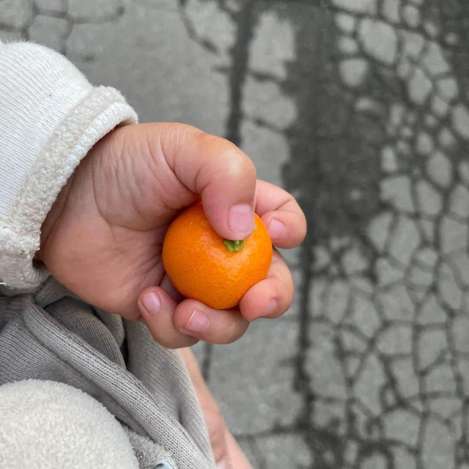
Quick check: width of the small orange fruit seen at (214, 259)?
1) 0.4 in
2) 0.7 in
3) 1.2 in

3

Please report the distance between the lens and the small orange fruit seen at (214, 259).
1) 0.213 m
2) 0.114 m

1

